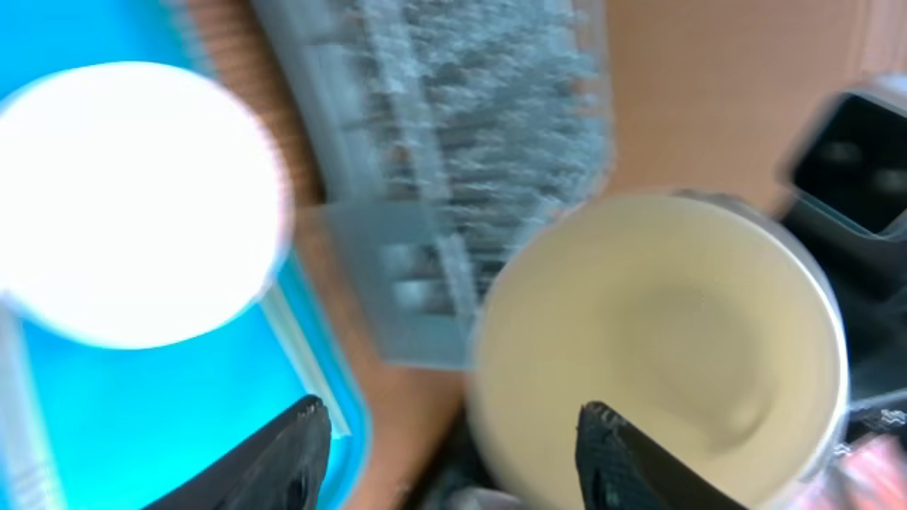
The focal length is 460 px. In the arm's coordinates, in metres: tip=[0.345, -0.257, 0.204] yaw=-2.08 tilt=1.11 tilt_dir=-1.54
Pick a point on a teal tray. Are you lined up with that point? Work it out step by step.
Teal tray: at (152, 410)
Spot straight below the gripper: (36, 333)
Error right in the image: about 0.048 m
Error up in the image: about -0.047 m
Image right, in the arm's axes = (cos(yaw), sin(yaw)) = (cos(-2.08), sin(-2.08)) = (-0.487, -0.873)
Image up, in the arm's axes = (-sin(yaw), cos(yaw)) = (0.873, -0.487)
Move = error right * image right + error up * image up = 0.048 * (-0.487, -0.873) + (-0.047) * (0.873, -0.487) = (-0.064, -0.019) m
Target = tip + move = (0.345, -0.257) + (-0.064, -0.019) = (0.281, -0.276) m
Distance to move = sqrt((-0.064)^2 + (-0.019)^2) = 0.067 m
Lined up (within 0.02 m)? 0.067 >= 0.02, so no
